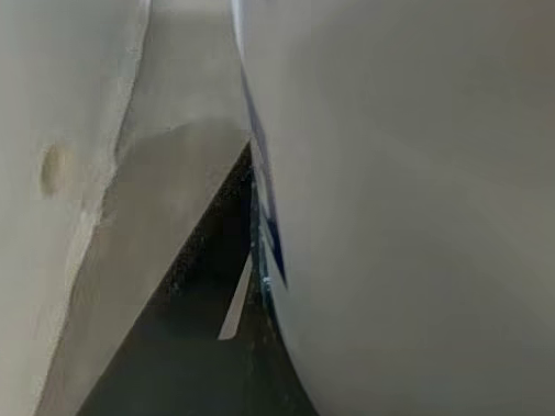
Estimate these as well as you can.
* **depth reading for the spot at (64, 404):** 0.260 metres
* **measured depth of the spot at (128, 305):** 0.278 metres
* **the spot at (73, 198) z-depth:** 0.266 metres
* **depth to the spot at (170, 182):** 0.286 metres
* **the spot at (218, 70) to the spot at (128, 305) straight line:** 0.098 metres
* **measured distance the spot at (121, 77) to the spot at (170, 182):** 0.045 metres
